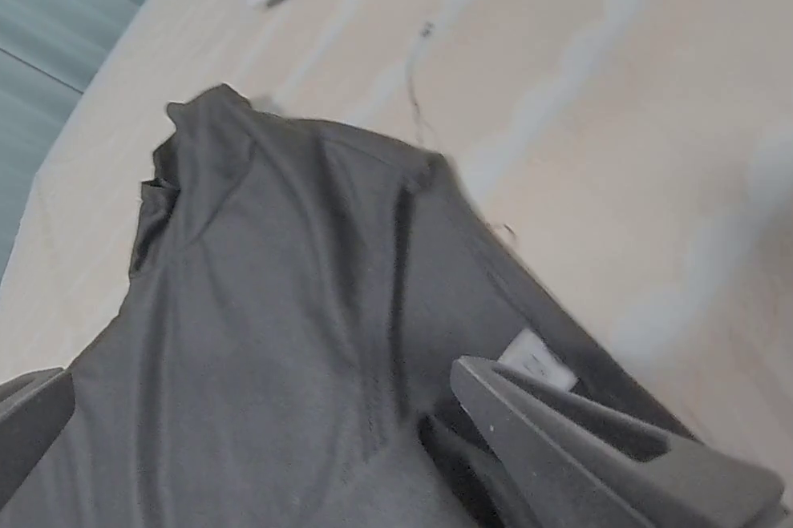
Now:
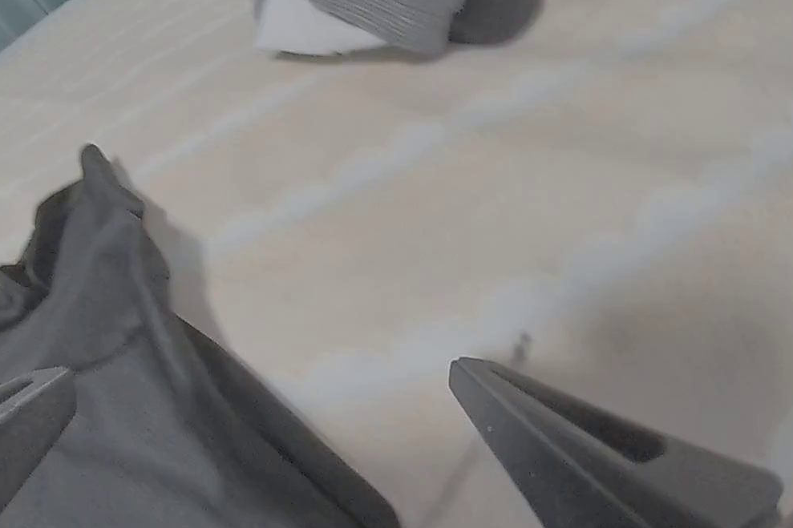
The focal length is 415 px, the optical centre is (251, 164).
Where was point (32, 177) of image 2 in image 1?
[129, 176]
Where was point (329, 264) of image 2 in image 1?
[326, 80]
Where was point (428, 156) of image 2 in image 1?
[362, 2]
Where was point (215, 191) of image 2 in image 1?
[254, 93]
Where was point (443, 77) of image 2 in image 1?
out of view
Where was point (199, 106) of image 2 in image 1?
[228, 63]
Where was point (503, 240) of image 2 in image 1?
[410, 13]
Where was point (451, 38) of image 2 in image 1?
out of view
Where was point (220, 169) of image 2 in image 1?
[253, 82]
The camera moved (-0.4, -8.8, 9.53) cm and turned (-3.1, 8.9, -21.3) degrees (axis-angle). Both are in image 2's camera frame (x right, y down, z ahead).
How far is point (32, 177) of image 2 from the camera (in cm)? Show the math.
Same point in image 1: (129, 176)
Lens distortion: too large to triangulate
Estimated depth ~ 34.7 cm
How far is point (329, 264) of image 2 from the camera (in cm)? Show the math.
Same point in image 1: (326, 80)
Lens distortion: small
Corrected for the turn = (326, 80) rotated by (3.1, -8.9, 21.3) degrees = (292, 80)
Parallax in y = 80 - 264 = -184 px
Pixels from centre = 80 - 164 = -84 px
Depth = (focal length * move down - pixels from centre * move ahead) / parallax = (415 * (-8.8) - (-84) * 9.53) / (-184) = (-3652 - (-800.52)) / (-184) = -2851.48 / (-184) = 15.5 cm
